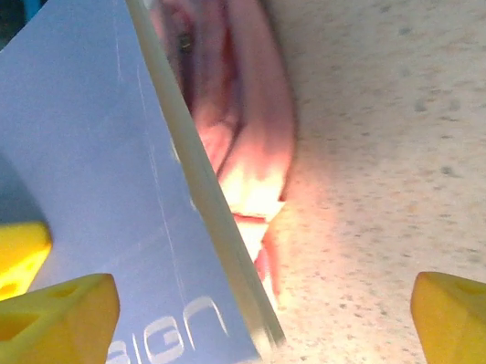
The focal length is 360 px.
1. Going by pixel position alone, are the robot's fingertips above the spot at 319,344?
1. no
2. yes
2. yes
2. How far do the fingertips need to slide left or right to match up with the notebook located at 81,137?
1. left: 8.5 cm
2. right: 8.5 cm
1. left: 8.5 cm
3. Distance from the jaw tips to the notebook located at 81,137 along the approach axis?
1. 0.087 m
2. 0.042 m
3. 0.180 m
1. 0.087 m
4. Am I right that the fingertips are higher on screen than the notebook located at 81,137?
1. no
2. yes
1. no
